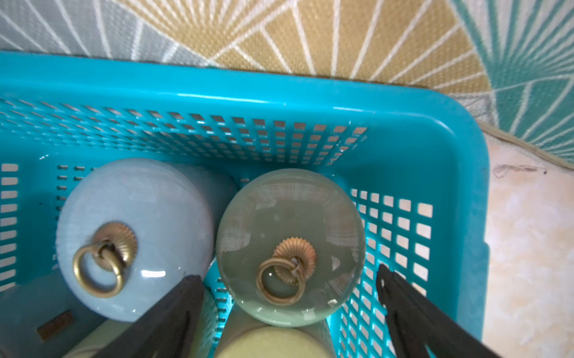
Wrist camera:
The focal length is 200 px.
(1) Would you say the green tea canister is wider than 3 cm? (Y/N)
Solution: Y
(2) Quick one: depth of the green tea canister?
Solution: Estimated at 10.2 cm.
